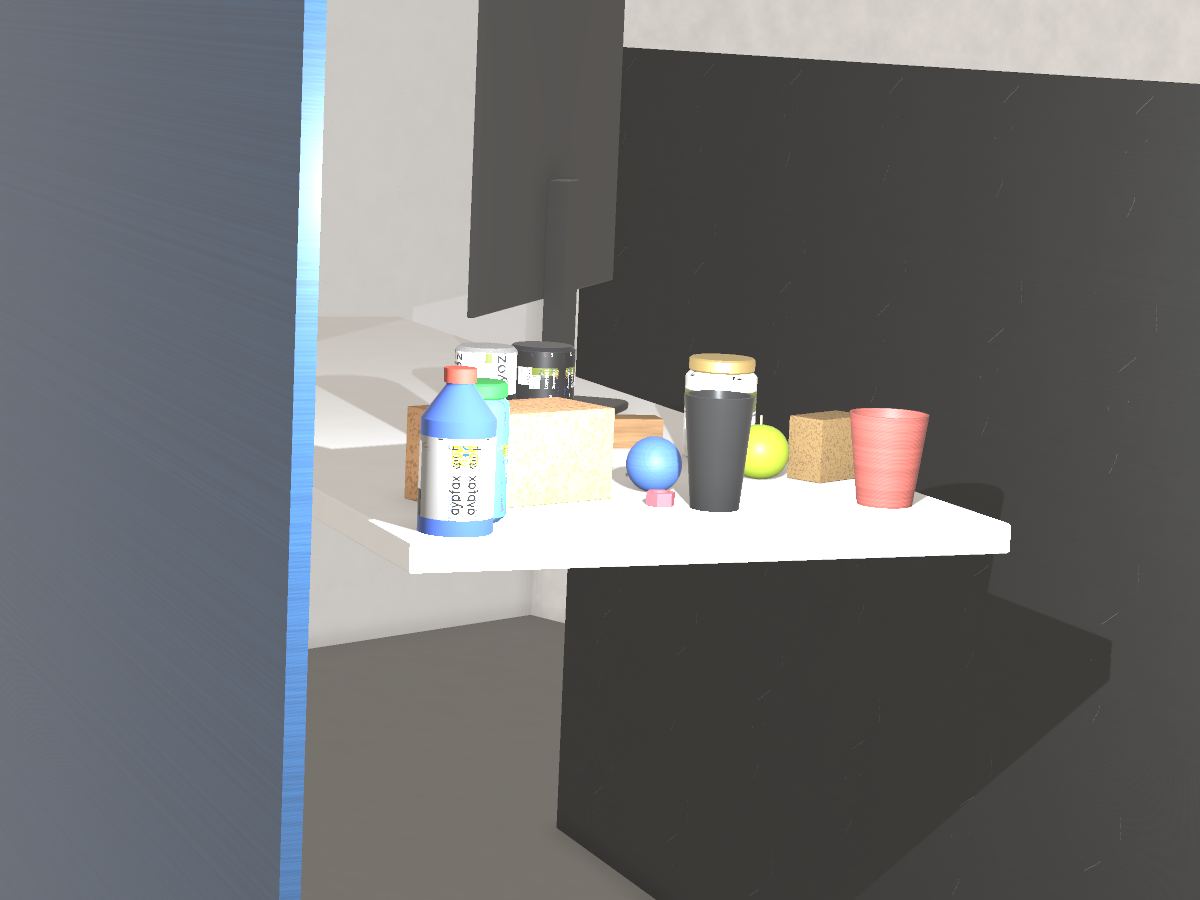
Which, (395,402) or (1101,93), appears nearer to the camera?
(1101,93)

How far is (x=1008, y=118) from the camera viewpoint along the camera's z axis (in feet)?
11.347

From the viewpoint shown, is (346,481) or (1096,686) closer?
(346,481)

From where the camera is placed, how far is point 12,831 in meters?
3.737

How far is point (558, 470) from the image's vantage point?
2.870 metres

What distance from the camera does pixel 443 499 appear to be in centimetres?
266.2

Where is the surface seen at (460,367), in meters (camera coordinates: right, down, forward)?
(-0.127, -0.075, 2.679)

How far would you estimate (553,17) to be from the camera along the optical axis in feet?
11.274

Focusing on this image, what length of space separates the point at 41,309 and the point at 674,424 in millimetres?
772

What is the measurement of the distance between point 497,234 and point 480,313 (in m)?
0.099

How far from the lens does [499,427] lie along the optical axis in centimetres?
273.0

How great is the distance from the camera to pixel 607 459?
9.541ft

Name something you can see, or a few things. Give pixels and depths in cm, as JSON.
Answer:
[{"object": "ball", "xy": [654, 464], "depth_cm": 293.8}, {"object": "cup", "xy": [717, 447], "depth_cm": 285.1}]

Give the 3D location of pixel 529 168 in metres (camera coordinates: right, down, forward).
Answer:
(-0.081, -0.325, 3.392)

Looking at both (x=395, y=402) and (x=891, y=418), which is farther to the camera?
(x=395, y=402)

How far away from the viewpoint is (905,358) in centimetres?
370.1

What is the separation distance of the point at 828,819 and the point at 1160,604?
2.825ft

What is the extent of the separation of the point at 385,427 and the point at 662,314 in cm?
111.3
